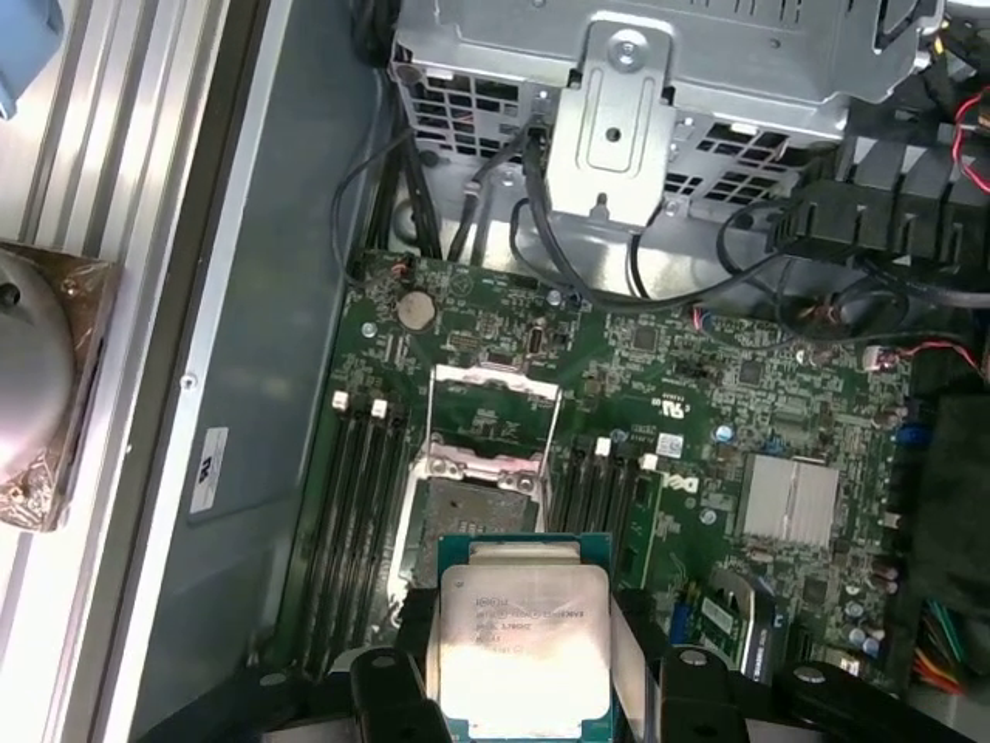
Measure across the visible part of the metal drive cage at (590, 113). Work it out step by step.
Actual size ≈ 19.8 cm
Opposite edges: (407, 113), (846, 113)
Size in the image = 846 − 407 = 439 px
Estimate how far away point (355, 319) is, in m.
0.331
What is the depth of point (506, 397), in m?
0.327
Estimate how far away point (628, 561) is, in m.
0.315
